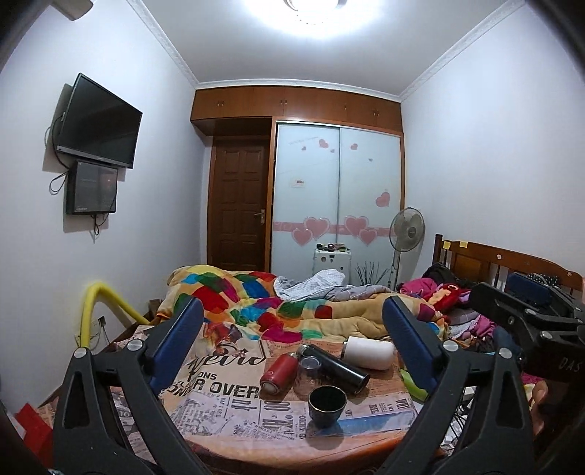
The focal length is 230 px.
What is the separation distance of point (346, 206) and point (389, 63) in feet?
5.416

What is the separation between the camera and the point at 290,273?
97.58 inches

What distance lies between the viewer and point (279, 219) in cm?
243.5

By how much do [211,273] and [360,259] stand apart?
5.789 ft

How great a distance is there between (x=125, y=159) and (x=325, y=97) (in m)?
2.172

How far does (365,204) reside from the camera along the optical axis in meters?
2.418

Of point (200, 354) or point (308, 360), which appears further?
point (200, 354)

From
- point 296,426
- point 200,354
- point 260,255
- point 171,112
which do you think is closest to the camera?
point 296,426

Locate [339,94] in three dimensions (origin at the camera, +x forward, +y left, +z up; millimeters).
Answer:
(2254, -543, 1668)

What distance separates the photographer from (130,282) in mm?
1388

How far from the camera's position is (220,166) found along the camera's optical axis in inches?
116.16

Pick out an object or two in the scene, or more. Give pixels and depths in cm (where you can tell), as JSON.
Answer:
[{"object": "newspaper-print cloth", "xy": [219, 394], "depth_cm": 41.6}, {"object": "patchwork quilt", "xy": [234, 296], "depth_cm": 110.7}, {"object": "black flask", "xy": [334, 368], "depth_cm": 46.8}, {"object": "red bottle", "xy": [277, 372], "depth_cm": 44.8}, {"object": "upside-down clear glass", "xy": [309, 372]}, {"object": "white flask", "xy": [369, 353], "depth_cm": 50.4}]

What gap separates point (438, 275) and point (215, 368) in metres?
1.532

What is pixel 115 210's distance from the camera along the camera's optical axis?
44.06 inches

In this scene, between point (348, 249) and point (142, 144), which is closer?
point (142, 144)

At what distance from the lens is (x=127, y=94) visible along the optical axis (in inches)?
41.01

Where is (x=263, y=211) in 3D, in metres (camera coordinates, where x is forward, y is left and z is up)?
(3.004, 0.406, 0.330)

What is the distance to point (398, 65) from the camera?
1578 mm
